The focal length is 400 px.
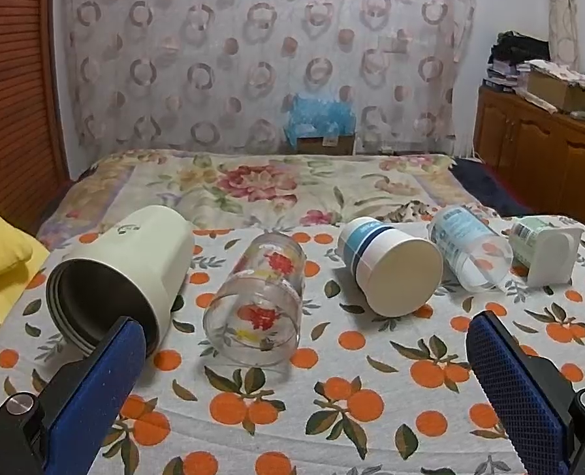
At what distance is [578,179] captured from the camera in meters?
1.363

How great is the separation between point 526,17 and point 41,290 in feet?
8.779

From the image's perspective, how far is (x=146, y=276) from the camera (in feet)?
0.825

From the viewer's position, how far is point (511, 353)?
0.288 ft

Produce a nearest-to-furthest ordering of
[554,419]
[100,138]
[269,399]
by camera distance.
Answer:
[554,419]
[269,399]
[100,138]

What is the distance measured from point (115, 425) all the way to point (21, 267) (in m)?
0.444

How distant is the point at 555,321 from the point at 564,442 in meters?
0.307

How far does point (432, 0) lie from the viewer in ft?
5.987

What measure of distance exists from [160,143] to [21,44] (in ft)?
4.168

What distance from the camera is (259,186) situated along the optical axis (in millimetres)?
1271

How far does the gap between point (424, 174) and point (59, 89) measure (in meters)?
1.932

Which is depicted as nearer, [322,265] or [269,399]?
[269,399]

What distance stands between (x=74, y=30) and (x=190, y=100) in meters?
0.816

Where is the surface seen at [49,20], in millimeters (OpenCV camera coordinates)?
(-789, -669, 970)

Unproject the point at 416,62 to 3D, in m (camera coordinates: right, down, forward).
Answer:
(0.685, -0.959, 1.990)

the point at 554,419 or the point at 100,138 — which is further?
the point at 100,138

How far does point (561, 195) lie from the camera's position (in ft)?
4.867

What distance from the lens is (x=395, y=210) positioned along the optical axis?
1037 millimetres

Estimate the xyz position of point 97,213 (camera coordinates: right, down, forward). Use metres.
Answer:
(-0.512, -0.056, 0.968)

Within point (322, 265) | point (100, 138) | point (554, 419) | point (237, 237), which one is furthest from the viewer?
point (100, 138)

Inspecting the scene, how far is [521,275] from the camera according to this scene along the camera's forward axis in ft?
1.207

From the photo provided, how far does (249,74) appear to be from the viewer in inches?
79.05

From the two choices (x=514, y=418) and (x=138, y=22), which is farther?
(x=138, y=22)
